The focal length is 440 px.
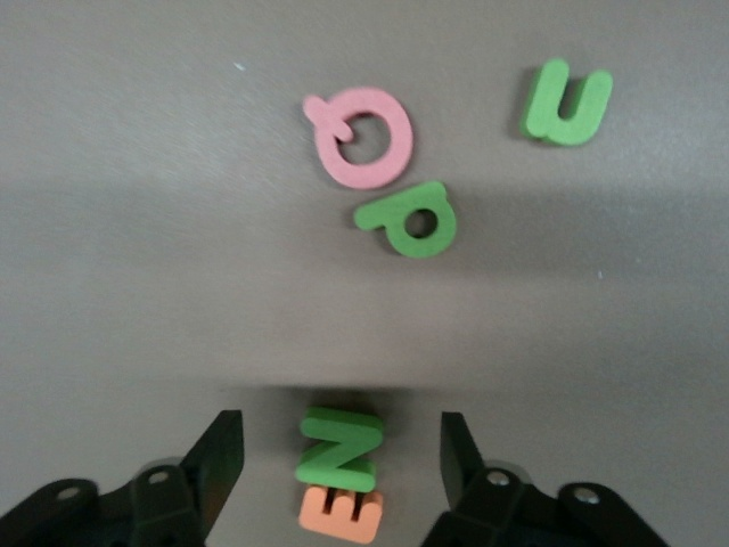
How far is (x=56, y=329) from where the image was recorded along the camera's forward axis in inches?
6.86

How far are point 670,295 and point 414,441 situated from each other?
111mm

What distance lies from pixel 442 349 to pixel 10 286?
17.0cm

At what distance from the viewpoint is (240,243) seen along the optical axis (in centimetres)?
16.3

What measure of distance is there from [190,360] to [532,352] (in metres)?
0.133

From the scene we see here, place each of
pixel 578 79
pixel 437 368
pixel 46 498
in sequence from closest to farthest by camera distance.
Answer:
1. pixel 46 498
2. pixel 578 79
3. pixel 437 368

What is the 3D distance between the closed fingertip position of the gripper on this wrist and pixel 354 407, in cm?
1.6

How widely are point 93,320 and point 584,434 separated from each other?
7.82 inches

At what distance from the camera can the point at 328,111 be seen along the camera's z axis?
14.5cm

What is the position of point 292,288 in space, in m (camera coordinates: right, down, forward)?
(-0.029, 0.004, 0.166)

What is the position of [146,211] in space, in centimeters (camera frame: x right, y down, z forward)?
(-8.2, -2.5, 16.3)

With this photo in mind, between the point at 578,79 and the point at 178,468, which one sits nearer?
the point at 178,468

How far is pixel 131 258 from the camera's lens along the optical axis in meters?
0.167

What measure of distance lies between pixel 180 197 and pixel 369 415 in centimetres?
11.0

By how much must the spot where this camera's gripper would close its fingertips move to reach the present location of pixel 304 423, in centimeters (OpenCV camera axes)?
(-1.4, -0.7, 0.4)

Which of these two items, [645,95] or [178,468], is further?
[645,95]

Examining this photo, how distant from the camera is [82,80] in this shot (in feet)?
0.505

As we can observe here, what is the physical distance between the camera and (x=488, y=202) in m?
0.156

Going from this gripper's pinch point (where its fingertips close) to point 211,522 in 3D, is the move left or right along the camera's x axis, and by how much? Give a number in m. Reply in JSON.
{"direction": "left", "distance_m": 0.035}

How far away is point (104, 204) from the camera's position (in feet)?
0.534

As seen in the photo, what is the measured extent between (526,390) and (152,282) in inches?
5.90

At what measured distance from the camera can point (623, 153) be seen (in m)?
0.150

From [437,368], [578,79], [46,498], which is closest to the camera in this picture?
[46,498]

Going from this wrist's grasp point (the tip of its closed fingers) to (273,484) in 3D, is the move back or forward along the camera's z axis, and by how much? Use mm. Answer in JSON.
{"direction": "forward", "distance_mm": 20}

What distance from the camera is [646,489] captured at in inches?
6.96

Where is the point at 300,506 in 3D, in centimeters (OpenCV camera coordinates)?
(-2.9, 9.7, 18.7)

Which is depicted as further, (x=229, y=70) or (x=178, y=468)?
(x=229, y=70)
